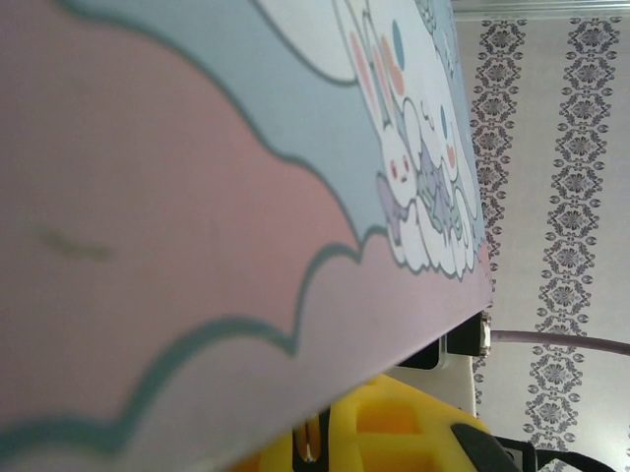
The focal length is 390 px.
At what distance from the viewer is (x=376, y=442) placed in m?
0.059

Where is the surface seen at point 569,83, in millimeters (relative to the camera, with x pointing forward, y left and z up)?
(622, -424, 254)

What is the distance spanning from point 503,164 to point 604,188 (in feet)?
0.494

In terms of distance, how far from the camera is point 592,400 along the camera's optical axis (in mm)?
571

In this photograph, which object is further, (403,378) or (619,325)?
(619,325)

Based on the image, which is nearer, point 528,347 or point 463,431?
point 463,431

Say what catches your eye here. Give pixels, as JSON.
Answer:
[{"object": "tin", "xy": [197, 197]}]

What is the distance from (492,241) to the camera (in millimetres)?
630

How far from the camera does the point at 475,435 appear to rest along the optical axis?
6.0cm

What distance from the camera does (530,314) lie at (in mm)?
604

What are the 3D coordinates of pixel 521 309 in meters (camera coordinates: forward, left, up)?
(0.609, -0.337, -0.111)

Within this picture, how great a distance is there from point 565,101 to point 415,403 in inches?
28.55

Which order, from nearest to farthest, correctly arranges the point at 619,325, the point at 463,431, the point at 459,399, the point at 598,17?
the point at 463,431 < the point at 459,399 < the point at 619,325 < the point at 598,17

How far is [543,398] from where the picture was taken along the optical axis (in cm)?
58.8

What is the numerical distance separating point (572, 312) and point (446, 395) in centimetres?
52.3

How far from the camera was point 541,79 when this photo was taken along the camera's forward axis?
63.4cm

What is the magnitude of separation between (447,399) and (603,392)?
550 mm

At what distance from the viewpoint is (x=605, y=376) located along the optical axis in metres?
0.569
